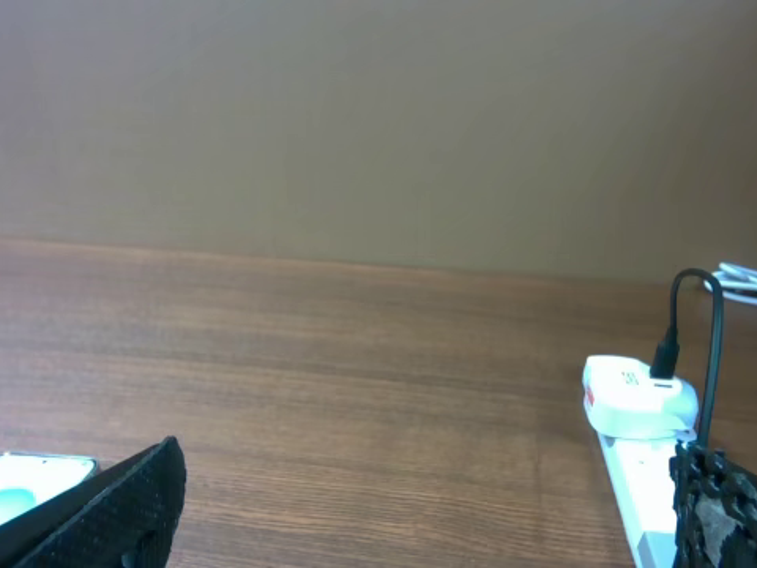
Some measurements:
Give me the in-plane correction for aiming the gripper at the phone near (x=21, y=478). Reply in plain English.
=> To point right at the phone near (x=21, y=478), I need to shift 25.0 cm left and 16.4 cm down.
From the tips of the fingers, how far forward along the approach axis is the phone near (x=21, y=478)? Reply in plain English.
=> The forward offset of the phone near (x=21, y=478) from the gripper's fingertips along the tool axis is 15.6 cm.
